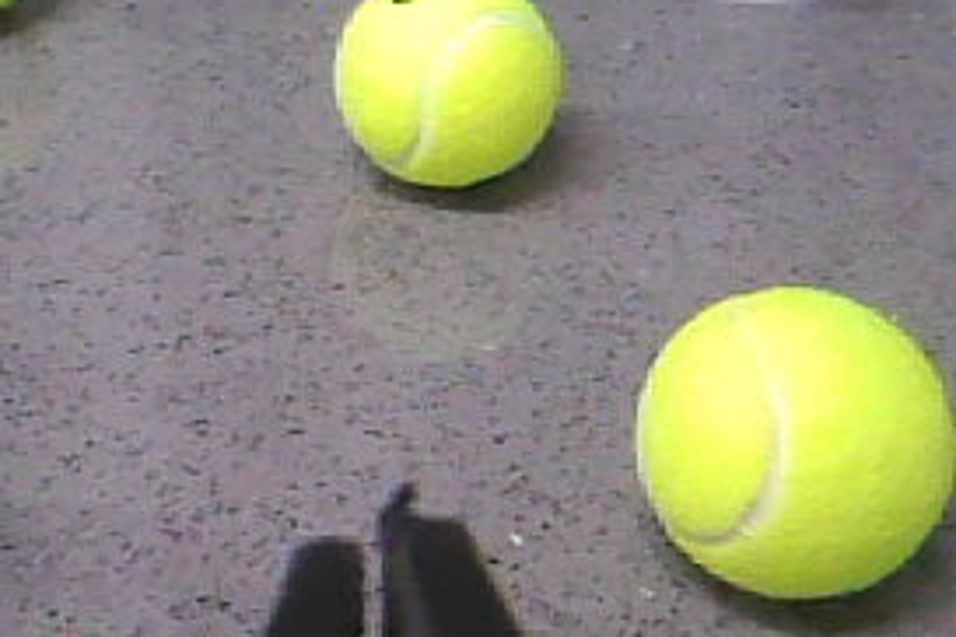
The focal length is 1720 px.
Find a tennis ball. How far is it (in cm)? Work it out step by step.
Pixel: (796, 421)
Edges: (798, 288), (798, 596)
Size in pixels = 596 - 288 = 308 px
Physical size ≈ 6.5 cm
Distance = focal length * physical size / size in pixels = 1720 * 6.5 / 308 = 36.3 cm
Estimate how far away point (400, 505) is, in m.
0.396
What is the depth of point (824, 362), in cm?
35.9
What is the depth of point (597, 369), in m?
0.451
